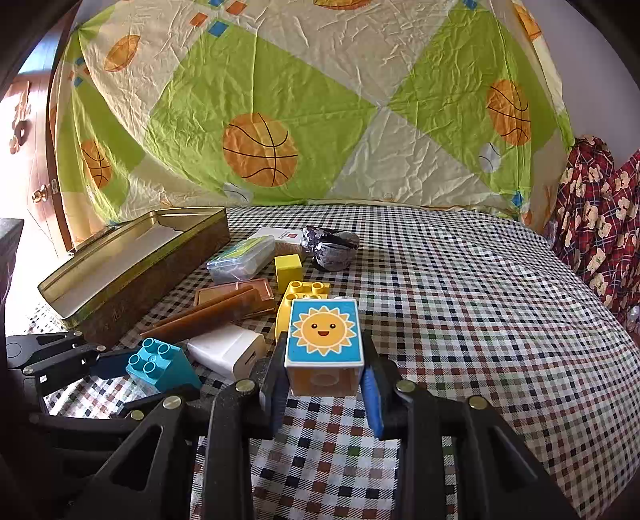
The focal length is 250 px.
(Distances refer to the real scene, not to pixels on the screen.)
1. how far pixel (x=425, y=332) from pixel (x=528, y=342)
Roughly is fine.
Approx. 0.11 m
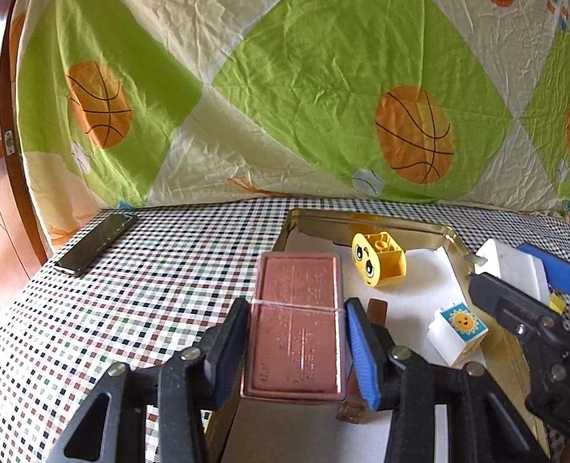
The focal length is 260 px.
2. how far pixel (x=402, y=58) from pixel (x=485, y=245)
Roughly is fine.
Approx. 0.32 m
